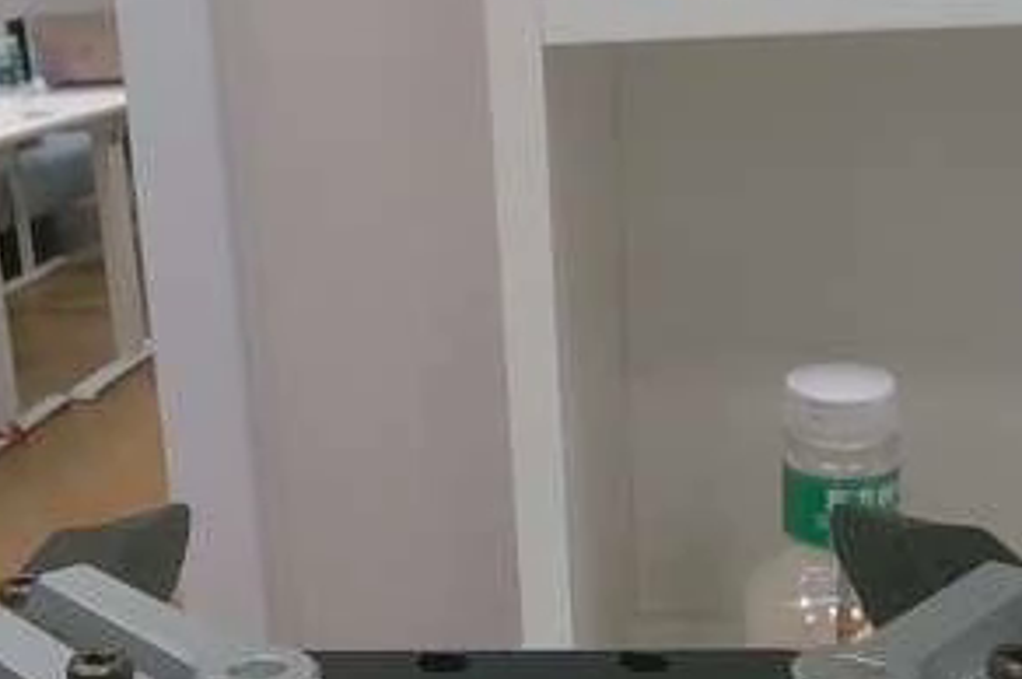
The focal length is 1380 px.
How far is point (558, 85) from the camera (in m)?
0.485
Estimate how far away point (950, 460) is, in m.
0.684
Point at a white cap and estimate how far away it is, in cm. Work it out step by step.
Pixel: (838, 404)
Edges: (789, 406), (897, 406)
Span in the image = 897 - 789 = 108 px
Physical span ≈ 3.6 cm
Depth = focal length × physical span / span in the image = 1380 × 3.6 / 108 = 46.0 cm
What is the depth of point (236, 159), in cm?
73.9
